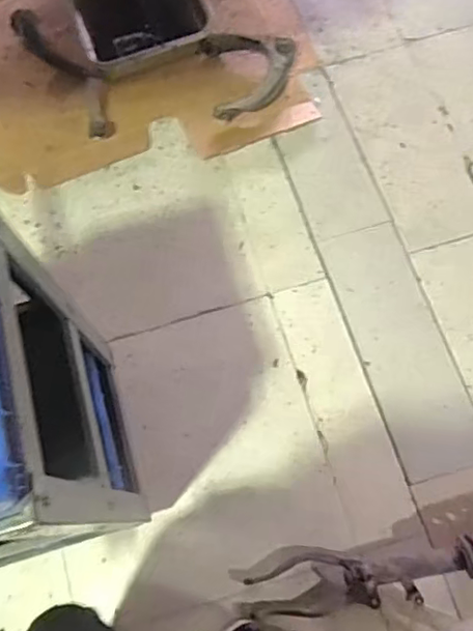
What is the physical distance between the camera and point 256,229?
144.5 cm

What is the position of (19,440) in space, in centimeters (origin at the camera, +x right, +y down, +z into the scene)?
(-20.6, 11.9, 59.0)

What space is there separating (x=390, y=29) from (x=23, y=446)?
4.715ft

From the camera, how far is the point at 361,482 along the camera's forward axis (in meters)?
1.277

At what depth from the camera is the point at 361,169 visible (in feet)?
4.882

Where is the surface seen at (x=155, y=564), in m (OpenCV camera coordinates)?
(-0.163, 0.494, 1.262)

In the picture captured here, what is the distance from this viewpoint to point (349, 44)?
1.581 metres

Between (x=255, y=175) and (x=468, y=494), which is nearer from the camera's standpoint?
(x=468, y=494)

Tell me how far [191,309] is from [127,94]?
23.26 inches

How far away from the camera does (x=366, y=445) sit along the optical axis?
130.3 centimetres

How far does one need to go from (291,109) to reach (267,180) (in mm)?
205

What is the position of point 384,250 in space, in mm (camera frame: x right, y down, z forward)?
(334, -149, 1418)

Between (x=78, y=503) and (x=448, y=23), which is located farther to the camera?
(x=448, y=23)

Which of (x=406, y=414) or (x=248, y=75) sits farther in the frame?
(x=248, y=75)

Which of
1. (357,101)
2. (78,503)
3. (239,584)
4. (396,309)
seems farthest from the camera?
(357,101)

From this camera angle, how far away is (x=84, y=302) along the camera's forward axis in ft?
4.578

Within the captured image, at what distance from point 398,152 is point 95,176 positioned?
742 millimetres

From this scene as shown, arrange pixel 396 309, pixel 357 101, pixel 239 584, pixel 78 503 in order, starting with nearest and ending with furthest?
pixel 78 503 < pixel 239 584 < pixel 396 309 < pixel 357 101

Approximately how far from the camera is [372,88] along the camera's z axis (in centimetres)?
153.2

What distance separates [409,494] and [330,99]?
3.064ft

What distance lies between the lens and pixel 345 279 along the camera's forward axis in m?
1.408

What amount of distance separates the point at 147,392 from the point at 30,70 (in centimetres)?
88.7

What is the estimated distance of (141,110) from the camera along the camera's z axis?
1.572m
